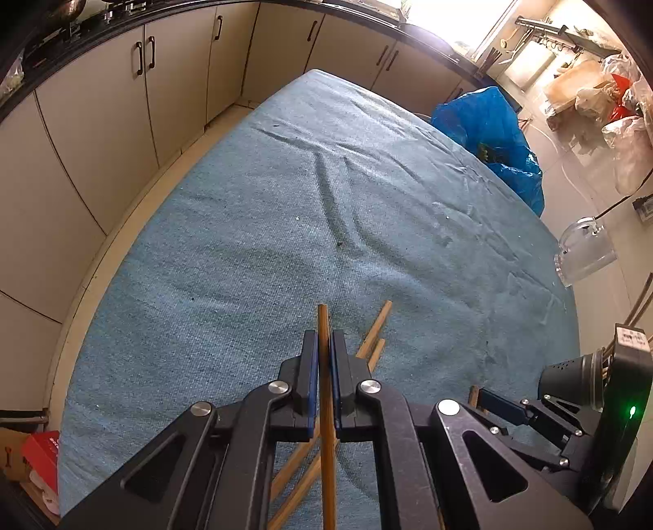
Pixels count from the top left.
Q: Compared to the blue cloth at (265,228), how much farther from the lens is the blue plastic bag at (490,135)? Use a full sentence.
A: Subtracting the depth of the blue cloth at (265,228) from that of the blue plastic bag at (490,135) gives 35.1 centimeters.
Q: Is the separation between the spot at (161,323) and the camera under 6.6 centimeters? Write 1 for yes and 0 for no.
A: 0
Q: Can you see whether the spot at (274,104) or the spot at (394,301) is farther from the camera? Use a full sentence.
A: Seen from the camera, of the spot at (274,104) and the spot at (394,301) the further one is the spot at (274,104).
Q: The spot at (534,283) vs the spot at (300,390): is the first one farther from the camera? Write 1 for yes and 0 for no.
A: 1
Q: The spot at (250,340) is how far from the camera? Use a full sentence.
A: The depth at the spot at (250,340) is 14.1 centimeters.
